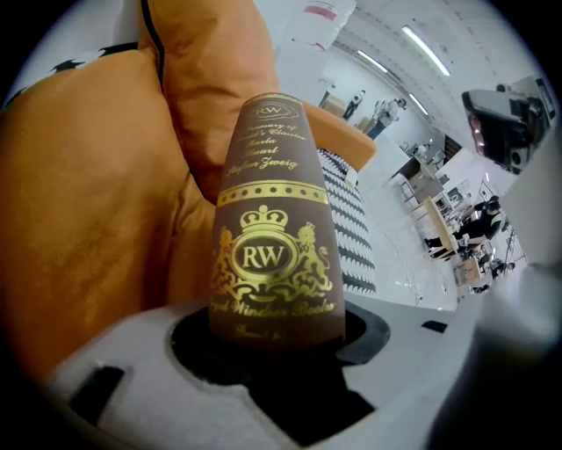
Q1. Tell me the distance from the viewpoint to the spot at pixel column 349, row 267. Give it in meters. No need to be exact. Reply in plain English.
A1. The spot at pixel column 349, row 267 appears at a camera distance of 0.31 m.

Q2. Depth check: which is nearer the camera, the spot at pixel column 321, row 116 or the spot at pixel column 372, row 210? Reply in plain English.
A2. Comparing how far the spot at pixel column 321, row 116 and the spot at pixel column 372, row 210 are from the camera, the nearer is the spot at pixel column 321, row 116.

Q3. The spot at pixel column 349, row 130 and the spot at pixel column 181, row 141: which one is nearer to the camera? Reply in plain English.
A3. Looking at the spot at pixel column 349, row 130 and the spot at pixel column 181, row 141, what sits nearer the lens is the spot at pixel column 181, row 141.

Q4. the depth at the spot at pixel column 260, row 185 in meters? No need to be exact. Reply in plain English.
A4. The spot at pixel column 260, row 185 sits 0.09 m from the camera.

Q5. Based on this photo, what's the distance between the spot at pixel column 181, row 141 and the spot at pixel column 372, row 210 in meters? No need to be exact. Reply in plain English.
A5. The segment joining the spot at pixel column 181, row 141 and the spot at pixel column 372, row 210 has a length of 1.62 m.

Q6. What's the spatial distance between the spot at pixel column 260, row 185 and the spot at pixel column 349, row 130 in meters? No need to be exact. Reply in plain English.
A6. A straight line from the spot at pixel column 260, row 185 to the spot at pixel column 349, row 130 would be 0.62 m long.

